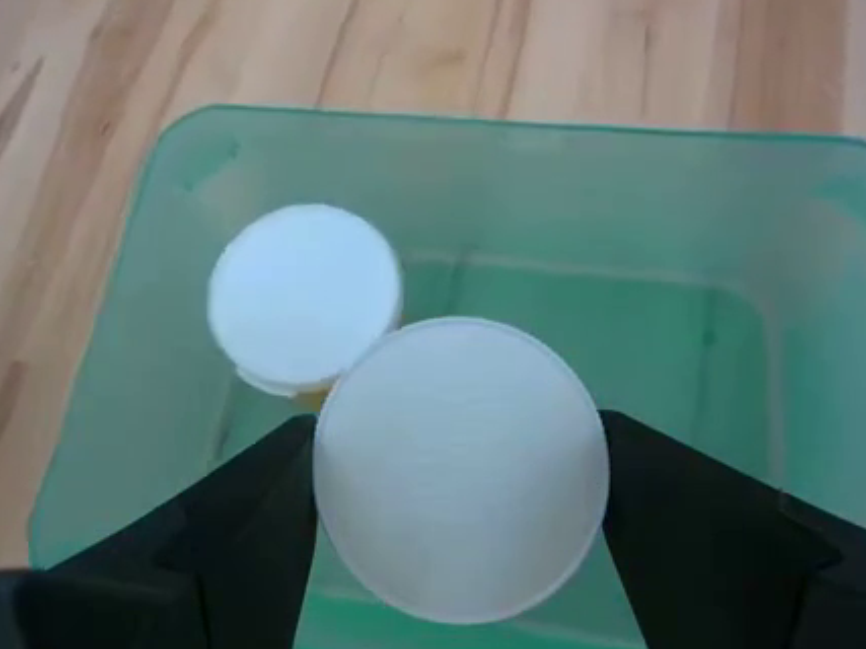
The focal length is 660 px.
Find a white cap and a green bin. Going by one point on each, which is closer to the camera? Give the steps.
White cap: at (459, 441), depth ≈ 9.6 cm
Green bin: at (712, 260), depth ≈ 20.7 cm
Depths: 9.6 < 20.7
Closer: white cap
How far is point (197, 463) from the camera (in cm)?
20.5
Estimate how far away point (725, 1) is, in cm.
24.2
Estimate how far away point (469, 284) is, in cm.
21.8
